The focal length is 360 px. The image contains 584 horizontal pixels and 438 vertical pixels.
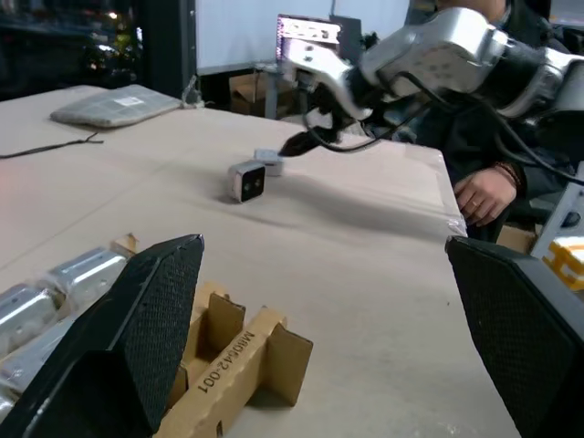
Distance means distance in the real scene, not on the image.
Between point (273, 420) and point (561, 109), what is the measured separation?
0.335 m

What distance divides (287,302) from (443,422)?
0.130 m

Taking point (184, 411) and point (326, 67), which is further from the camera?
point (326, 67)

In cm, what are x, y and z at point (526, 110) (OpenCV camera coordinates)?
(21.3, -10.1, 32.9)

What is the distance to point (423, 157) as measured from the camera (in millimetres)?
628

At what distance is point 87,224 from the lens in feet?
1.152

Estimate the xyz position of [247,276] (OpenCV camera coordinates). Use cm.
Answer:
(-4.0, 4.8, 30.5)

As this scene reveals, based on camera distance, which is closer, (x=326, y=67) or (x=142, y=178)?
(x=326, y=67)

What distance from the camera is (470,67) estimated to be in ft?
1.030

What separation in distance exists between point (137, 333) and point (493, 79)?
362 millimetres

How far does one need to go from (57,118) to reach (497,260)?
0.701m

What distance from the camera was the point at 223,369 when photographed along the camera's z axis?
183mm

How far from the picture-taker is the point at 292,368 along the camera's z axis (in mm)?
199

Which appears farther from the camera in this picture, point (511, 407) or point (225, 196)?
point (225, 196)

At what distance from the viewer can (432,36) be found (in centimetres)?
31.2

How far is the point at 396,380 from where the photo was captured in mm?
230

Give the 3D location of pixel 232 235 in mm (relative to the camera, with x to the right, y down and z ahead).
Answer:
(-62, 15, 359)

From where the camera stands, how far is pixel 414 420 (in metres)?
0.208

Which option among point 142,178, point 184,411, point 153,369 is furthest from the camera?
point 142,178

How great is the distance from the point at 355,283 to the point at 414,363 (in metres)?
0.087

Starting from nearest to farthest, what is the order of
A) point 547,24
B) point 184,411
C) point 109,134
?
point 184,411
point 109,134
point 547,24

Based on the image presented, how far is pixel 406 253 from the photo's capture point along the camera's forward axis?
36.2 cm

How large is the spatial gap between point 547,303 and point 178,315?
0.076m
